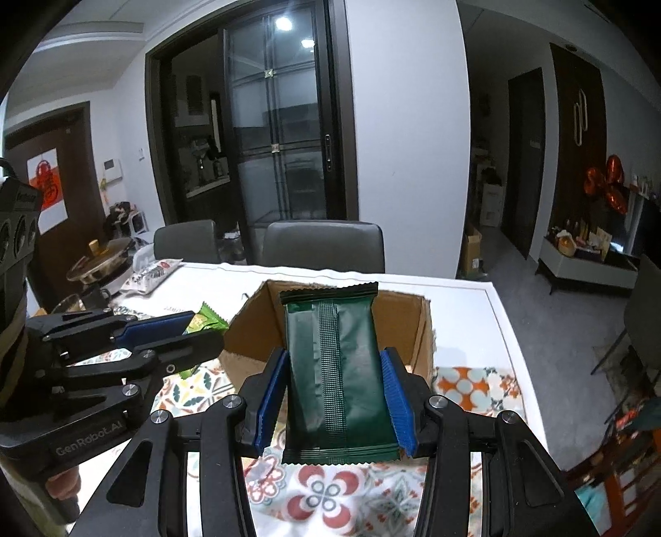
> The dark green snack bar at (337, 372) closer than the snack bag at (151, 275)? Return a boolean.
True
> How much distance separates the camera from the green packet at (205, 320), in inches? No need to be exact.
6 inches.
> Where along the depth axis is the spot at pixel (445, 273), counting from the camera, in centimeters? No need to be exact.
143 centimeters.
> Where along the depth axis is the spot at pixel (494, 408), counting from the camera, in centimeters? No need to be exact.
30 centimeters.
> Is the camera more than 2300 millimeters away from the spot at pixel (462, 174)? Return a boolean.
False
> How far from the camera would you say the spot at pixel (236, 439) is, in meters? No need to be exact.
0.06 meters.
